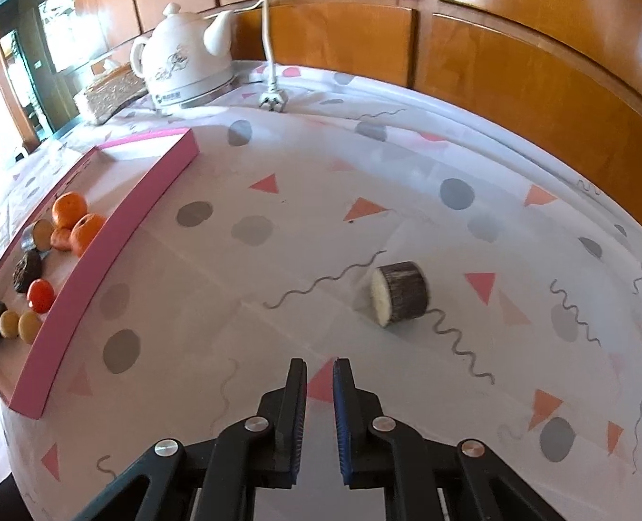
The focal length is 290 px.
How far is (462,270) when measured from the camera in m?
0.188

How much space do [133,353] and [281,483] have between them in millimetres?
140

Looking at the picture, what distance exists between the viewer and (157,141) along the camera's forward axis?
0.909 ft

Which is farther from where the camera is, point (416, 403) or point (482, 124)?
point (482, 124)

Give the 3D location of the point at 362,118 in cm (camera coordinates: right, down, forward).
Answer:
(4.8, -16.5, 30.9)

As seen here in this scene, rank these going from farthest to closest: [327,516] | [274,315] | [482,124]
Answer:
[482,124], [274,315], [327,516]

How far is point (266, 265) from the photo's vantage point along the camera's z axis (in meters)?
0.189

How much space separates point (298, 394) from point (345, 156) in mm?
221

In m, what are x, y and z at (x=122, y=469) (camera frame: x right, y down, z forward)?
(-0.112, 0.114, 0.103)

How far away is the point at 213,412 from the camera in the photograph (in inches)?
5.14

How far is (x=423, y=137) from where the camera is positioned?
0.765 ft

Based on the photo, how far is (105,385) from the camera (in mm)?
134

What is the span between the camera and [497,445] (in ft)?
0.378

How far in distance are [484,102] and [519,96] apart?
0.047m

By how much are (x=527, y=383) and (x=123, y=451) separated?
245 mm

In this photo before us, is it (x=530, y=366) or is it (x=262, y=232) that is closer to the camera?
(x=530, y=366)

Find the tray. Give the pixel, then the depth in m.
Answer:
(88, 271), 0.165 m

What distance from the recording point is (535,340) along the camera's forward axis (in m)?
0.153
